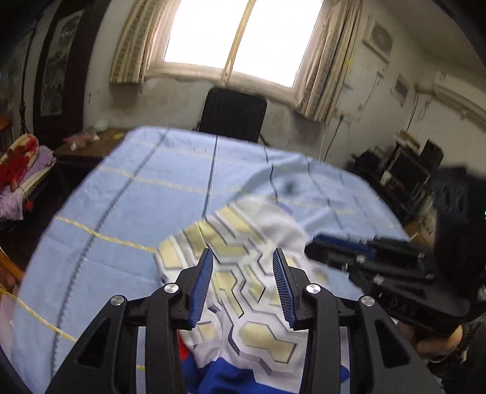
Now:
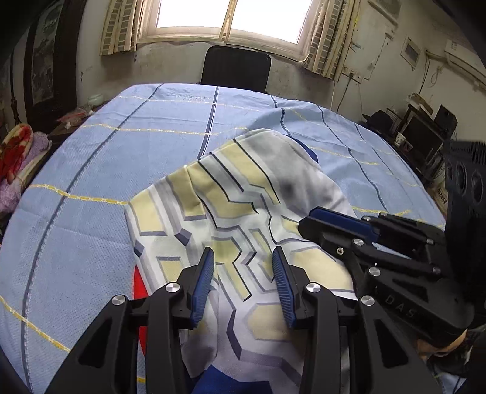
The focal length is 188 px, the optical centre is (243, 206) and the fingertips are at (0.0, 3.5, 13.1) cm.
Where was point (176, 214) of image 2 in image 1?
[189, 255]
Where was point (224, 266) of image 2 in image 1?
[225, 292]
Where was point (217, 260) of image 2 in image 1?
[220, 286]
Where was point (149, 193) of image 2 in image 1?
[170, 242]
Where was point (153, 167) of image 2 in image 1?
[168, 219]
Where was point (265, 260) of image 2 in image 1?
[253, 287]
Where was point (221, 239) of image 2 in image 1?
[223, 272]
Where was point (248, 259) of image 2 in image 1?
[241, 286]
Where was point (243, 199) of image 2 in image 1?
[237, 244]
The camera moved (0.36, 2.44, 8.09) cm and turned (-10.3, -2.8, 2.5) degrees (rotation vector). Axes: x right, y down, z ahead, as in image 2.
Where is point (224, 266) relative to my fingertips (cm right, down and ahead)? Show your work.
Match in image 1: (225, 292)
Lens distortion: too large to triangulate
Depth ≈ 11.5 cm
Right of the camera ≈ -1.2 cm
Down from the camera ≈ 3.9 cm
Offset = (right, down, depth) − fingertips = (-1.2, 3.9, 11.5) − (0.0, 3.5, 13.1) = (-1.2, 0.4, -1.6) cm
Is that point where the fingertips would close? yes
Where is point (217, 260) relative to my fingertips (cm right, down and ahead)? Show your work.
Match in image 1: (220, 286)
Lens distortion: too large to triangulate
Depth ≈ 11.7 cm
Right of the camera ≈ -1.7 cm
Down from the camera ≈ 3.5 cm
Offset = (right, down, depth) − fingertips = (-1.7, 3.5, 11.7) − (0.0, 3.5, 13.1) = (-1.7, 0.0, -1.4) cm
Is that point where the fingertips would close? yes
